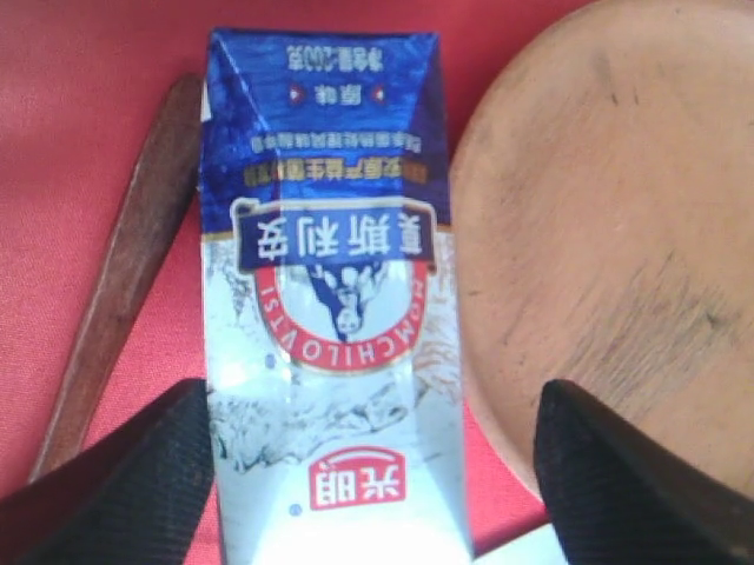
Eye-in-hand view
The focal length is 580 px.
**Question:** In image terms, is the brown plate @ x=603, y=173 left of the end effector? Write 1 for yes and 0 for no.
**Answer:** 0

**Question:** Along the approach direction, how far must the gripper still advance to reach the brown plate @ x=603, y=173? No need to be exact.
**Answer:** 6 cm

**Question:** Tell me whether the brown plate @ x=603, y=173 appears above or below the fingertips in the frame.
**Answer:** above

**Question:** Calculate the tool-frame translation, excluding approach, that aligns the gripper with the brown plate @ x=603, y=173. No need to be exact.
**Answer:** 6 cm to the right and 4 cm up

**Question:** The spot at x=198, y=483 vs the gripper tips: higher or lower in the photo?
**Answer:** lower

